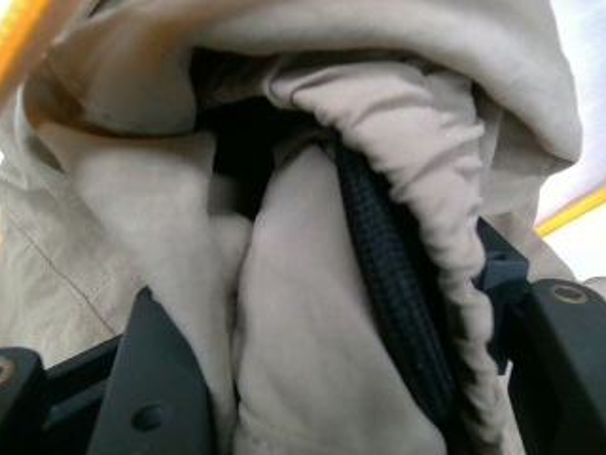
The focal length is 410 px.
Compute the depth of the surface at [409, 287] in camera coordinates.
5.9 cm.
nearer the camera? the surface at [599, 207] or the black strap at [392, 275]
The black strap at [392, 275].
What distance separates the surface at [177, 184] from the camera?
6.6 cm.
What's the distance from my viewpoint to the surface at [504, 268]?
7.3 cm.
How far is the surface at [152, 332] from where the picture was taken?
6.8 cm.
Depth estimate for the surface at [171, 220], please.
6.5 cm.
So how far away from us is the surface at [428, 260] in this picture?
6.2 cm.
